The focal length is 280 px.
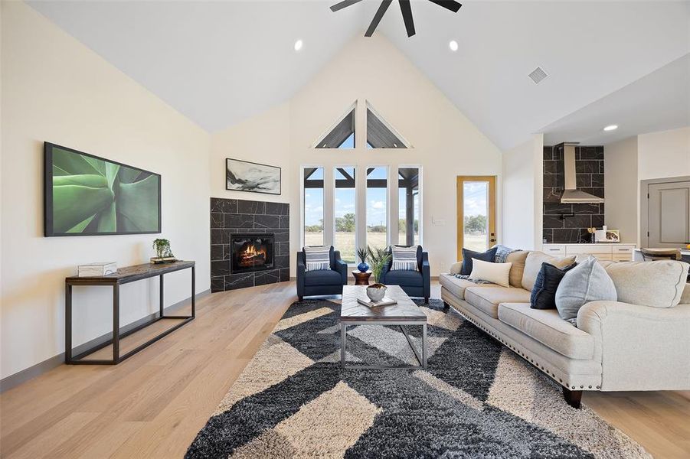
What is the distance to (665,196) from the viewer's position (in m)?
4.73

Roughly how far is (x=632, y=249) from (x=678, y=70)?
311 centimetres

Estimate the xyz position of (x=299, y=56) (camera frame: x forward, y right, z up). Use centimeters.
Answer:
(477, -78, 296)

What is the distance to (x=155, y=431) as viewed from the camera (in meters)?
1.57

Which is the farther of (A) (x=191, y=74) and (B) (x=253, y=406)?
(A) (x=191, y=74)

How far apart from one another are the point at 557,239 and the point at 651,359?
4.41m

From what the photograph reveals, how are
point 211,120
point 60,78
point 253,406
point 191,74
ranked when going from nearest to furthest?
point 253,406, point 60,78, point 191,74, point 211,120

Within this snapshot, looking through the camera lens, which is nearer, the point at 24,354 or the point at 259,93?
the point at 24,354

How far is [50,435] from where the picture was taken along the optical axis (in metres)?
1.54

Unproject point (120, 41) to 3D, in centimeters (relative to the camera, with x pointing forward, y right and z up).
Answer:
(271, -218, 182)

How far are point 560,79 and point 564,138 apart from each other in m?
1.86

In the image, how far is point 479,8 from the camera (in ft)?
12.2

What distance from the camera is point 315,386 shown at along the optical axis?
6.51 feet

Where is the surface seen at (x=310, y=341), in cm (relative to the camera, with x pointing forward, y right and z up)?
(277, -34, -111)

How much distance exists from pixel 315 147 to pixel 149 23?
342 cm

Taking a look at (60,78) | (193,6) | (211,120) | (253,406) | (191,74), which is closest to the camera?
(253,406)

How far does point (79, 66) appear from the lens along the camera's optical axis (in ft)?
8.13

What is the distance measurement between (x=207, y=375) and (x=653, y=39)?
16.8 ft

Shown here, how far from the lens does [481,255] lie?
3.77m

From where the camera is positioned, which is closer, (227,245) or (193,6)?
(193,6)

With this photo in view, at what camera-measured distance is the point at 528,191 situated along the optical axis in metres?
4.98

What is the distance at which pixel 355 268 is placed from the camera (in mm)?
5934

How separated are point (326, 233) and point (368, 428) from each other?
4.58m
